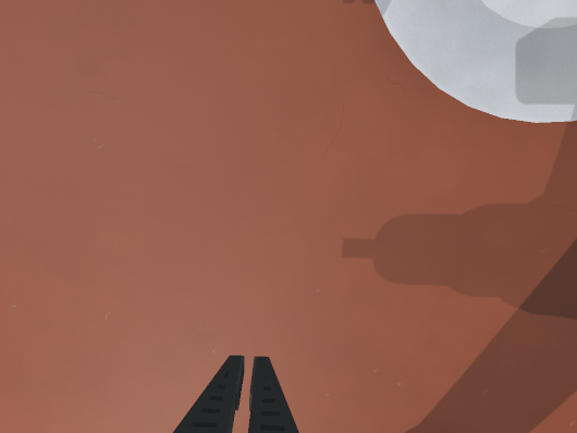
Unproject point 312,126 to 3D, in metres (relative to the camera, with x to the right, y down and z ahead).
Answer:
(0.014, -0.052, 0.220)

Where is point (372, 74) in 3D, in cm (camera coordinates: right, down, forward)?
(4.7, -7.9, 21.1)

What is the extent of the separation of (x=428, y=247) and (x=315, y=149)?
0.324ft

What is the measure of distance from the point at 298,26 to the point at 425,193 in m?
0.121

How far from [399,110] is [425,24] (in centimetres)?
4.4

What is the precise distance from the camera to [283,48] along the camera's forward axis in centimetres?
20.7

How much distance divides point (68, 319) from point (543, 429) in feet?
1.238

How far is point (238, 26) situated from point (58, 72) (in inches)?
4.14

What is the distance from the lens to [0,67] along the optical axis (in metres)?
0.208

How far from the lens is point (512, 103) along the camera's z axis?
200 millimetres

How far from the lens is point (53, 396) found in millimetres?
283

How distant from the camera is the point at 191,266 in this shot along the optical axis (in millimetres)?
248

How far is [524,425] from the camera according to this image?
293 mm

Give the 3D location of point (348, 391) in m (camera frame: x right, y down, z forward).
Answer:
(0.047, 0.135, 0.282)

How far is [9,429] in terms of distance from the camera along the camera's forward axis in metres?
0.293

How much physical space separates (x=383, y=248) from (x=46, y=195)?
21.9 cm

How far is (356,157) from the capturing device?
22.5 centimetres

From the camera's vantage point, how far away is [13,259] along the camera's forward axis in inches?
9.66
